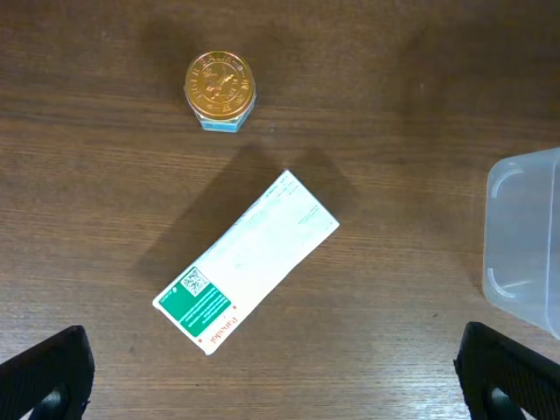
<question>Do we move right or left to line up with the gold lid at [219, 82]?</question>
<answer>Should be left.</answer>
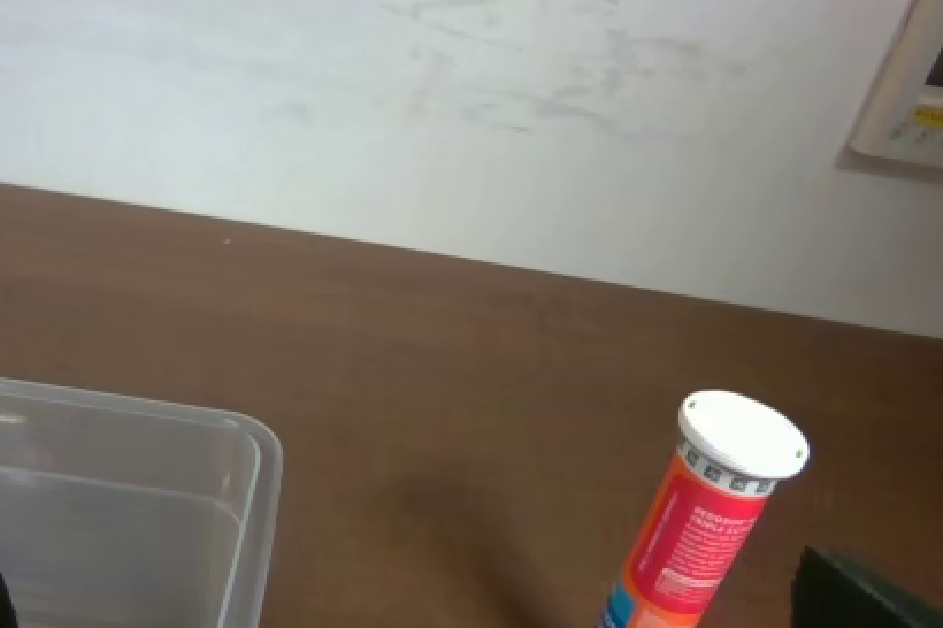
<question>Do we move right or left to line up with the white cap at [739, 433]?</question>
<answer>Should be right.</answer>
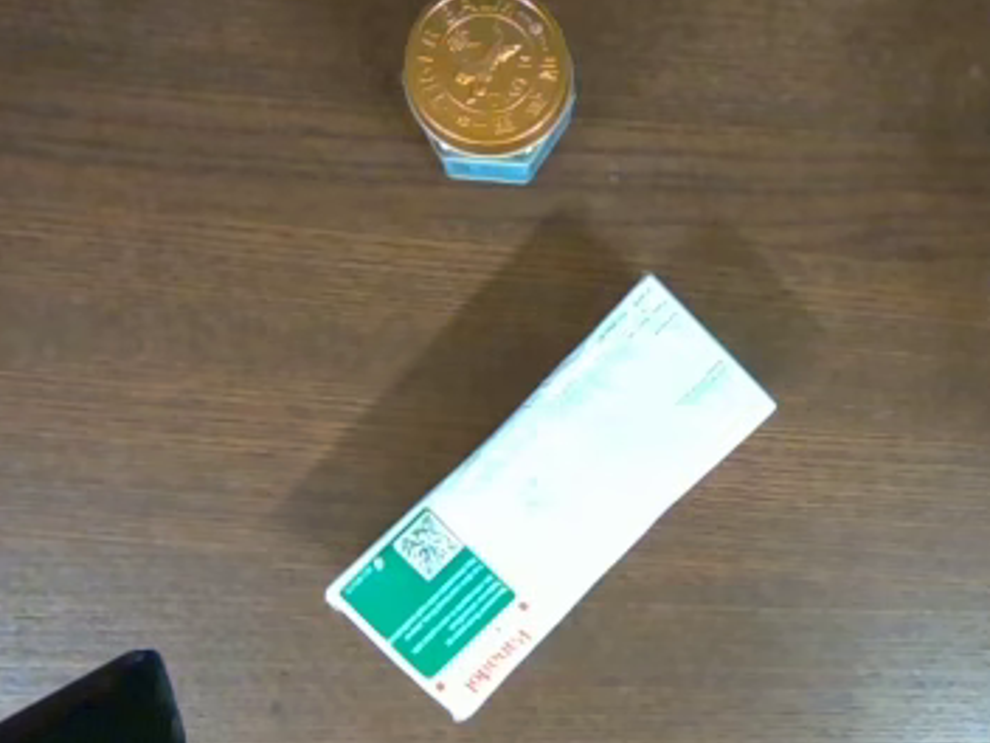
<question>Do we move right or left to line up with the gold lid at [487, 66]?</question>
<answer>Should be left.</answer>
